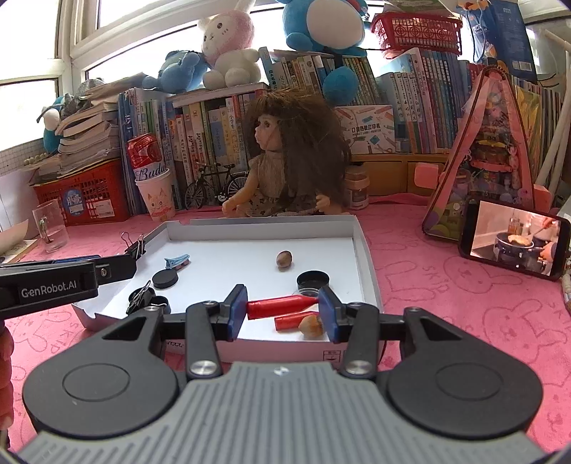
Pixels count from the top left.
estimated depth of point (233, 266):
32.8 cm
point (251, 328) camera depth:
22.8 cm
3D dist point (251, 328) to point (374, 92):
51.0 cm
